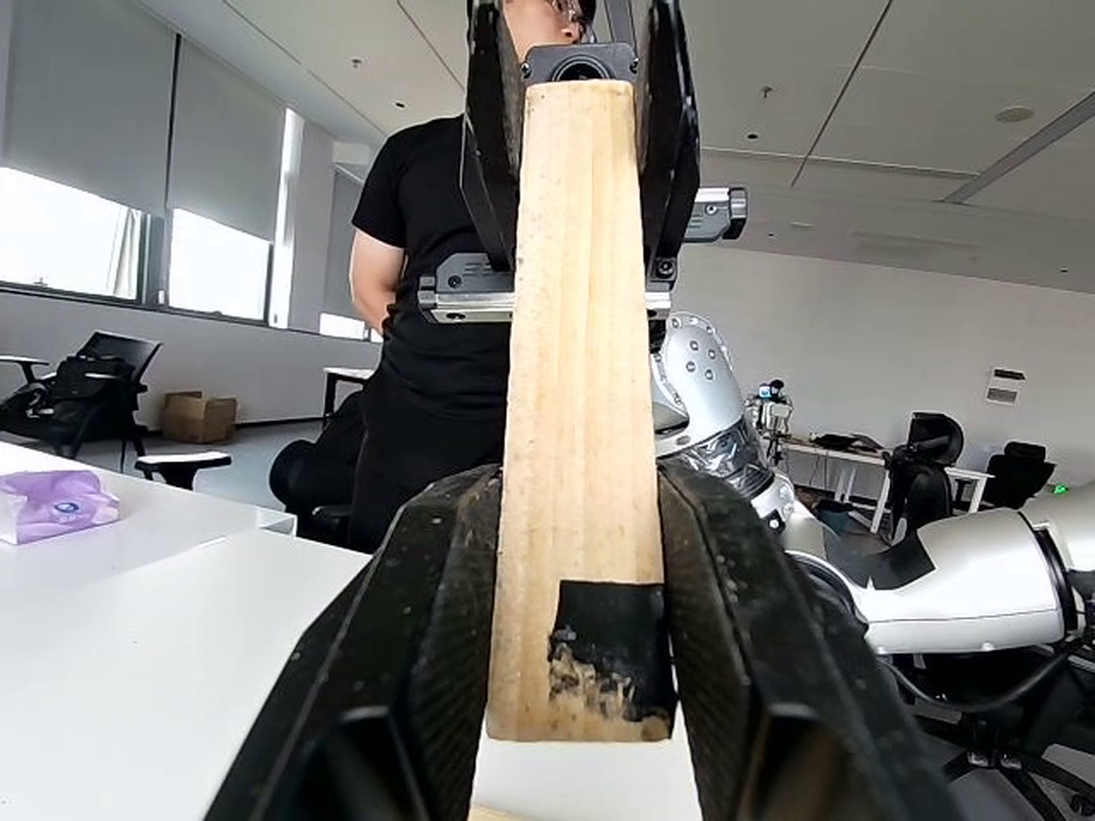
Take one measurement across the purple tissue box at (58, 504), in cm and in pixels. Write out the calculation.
Real size ≈ 8.4 cm
Opposite edges: (57, 470), (60, 534)
Apparent size = √((60 - 57)² + (534 - 470)²) = 64 px
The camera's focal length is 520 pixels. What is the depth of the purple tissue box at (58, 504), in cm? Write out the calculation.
Distance from the camera = focal length × real size / apparent size = 520 × 8.4 / 64 = 68.2 cm
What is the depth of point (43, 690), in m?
0.40
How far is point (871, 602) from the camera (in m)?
0.26
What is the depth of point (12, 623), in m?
0.46
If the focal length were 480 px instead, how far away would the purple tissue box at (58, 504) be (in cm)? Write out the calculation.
Distance from the camera = focal length × real size / apparent size = 480 × 8.4 / 64 = 63.0 cm
